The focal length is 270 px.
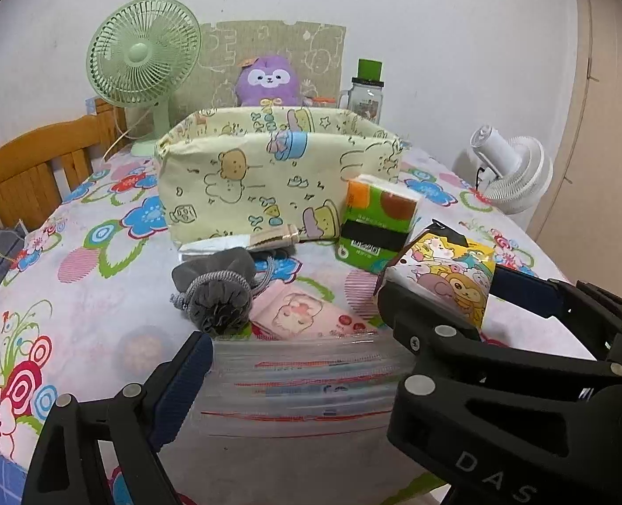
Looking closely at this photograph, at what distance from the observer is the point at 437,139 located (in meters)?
0.748

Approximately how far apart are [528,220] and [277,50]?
129.5cm

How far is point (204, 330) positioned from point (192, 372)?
0.213 ft

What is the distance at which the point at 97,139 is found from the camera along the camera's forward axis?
1.627 feet

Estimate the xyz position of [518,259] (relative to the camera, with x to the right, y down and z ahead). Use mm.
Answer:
(249, 6, 255)

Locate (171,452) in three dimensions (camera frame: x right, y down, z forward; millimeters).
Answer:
(-73, 104, 99)

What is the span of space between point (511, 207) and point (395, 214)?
27.82 inches

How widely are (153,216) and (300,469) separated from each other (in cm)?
28.6

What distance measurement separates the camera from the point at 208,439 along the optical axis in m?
0.110

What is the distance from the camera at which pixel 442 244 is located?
0.139 metres

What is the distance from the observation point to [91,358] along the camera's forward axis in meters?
0.132

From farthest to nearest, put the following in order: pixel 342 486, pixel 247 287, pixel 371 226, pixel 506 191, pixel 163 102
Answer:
pixel 506 191, pixel 163 102, pixel 371 226, pixel 247 287, pixel 342 486

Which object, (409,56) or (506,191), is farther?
(506,191)

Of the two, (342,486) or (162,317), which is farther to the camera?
(162,317)

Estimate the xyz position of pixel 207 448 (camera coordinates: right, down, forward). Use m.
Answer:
(-0.053, 0.101, 0.106)

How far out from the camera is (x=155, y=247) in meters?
0.230

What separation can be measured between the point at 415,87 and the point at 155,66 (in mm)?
660

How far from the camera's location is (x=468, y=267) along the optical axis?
0.398ft

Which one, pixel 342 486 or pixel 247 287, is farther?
pixel 247 287

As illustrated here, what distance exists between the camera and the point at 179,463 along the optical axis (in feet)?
0.314

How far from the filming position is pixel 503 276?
0.424ft

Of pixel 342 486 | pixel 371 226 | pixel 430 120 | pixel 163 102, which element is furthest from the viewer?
pixel 430 120

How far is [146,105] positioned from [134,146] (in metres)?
0.116
